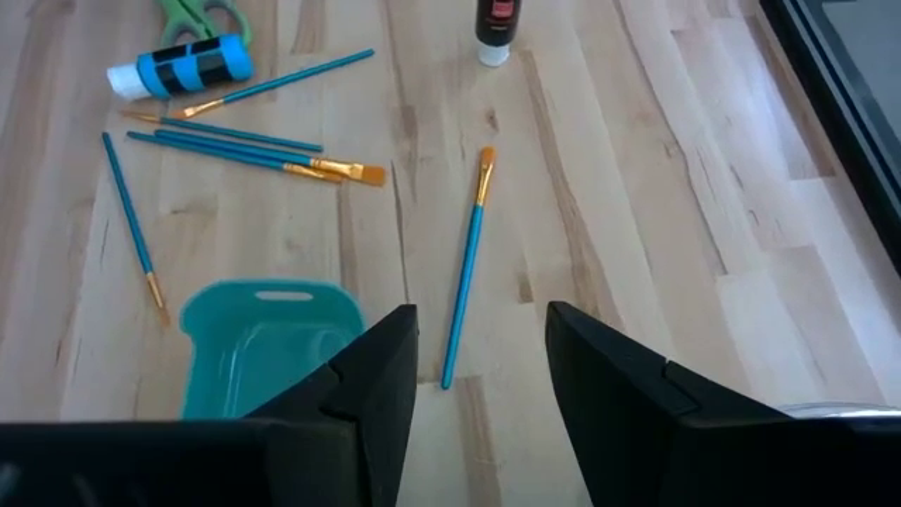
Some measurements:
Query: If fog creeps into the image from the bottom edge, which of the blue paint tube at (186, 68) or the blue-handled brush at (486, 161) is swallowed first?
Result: the blue-handled brush
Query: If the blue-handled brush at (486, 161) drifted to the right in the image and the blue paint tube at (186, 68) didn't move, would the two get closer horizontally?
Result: no
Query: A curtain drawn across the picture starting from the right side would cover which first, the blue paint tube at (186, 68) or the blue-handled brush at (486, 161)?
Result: the blue-handled brush
